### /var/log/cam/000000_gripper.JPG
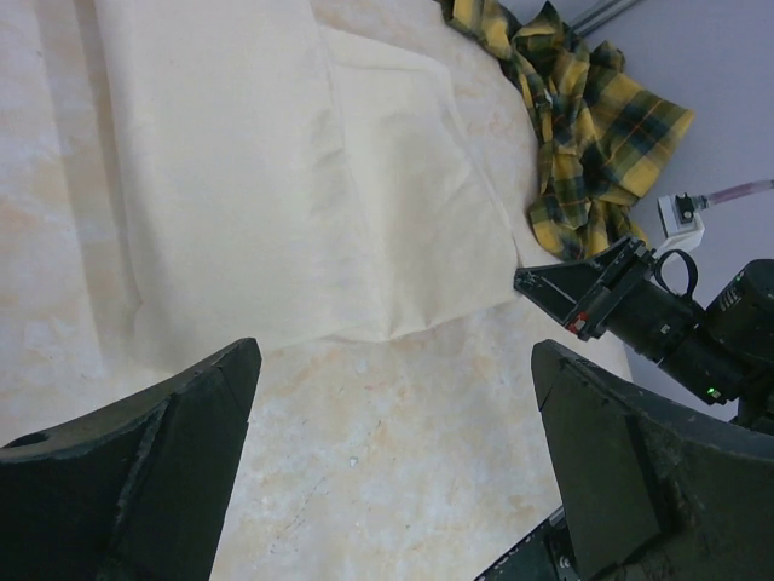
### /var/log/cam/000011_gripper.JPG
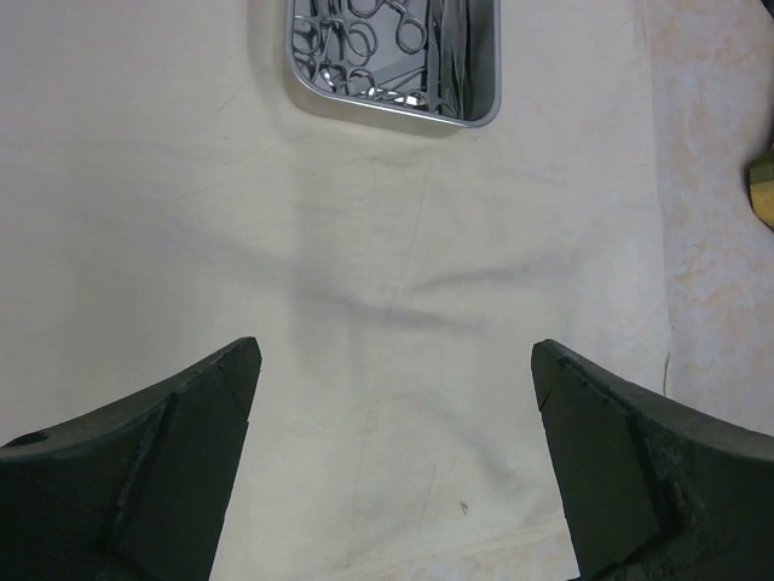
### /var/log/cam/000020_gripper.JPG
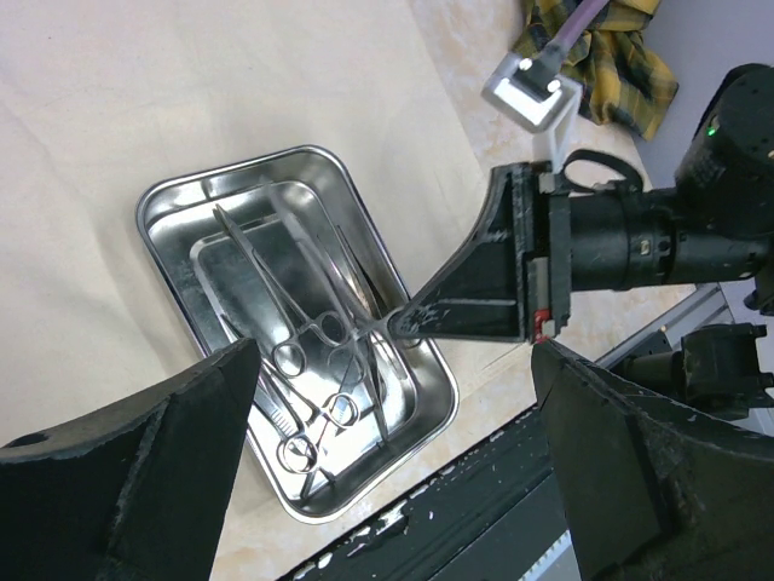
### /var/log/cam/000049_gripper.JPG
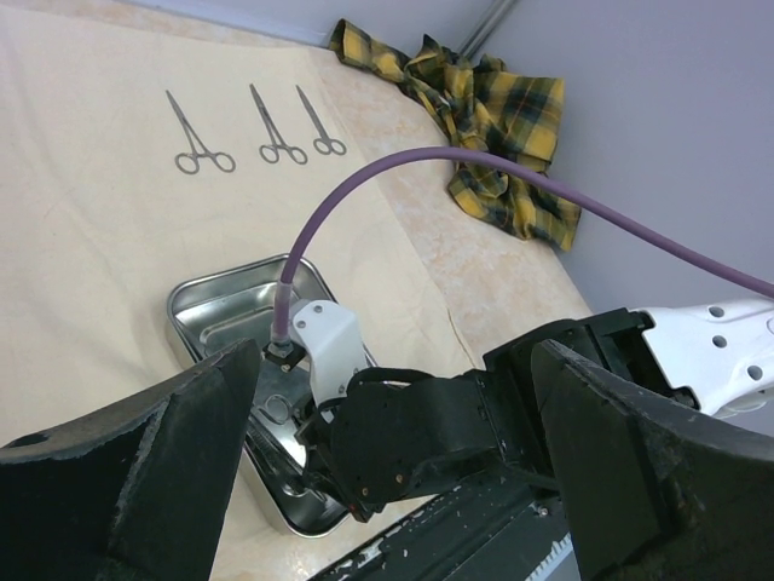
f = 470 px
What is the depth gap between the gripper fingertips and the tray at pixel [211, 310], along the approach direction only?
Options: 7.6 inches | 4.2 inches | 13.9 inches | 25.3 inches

7.6 inches

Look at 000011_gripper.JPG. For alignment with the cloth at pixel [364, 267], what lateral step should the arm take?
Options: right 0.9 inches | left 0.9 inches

left 0.9 inches

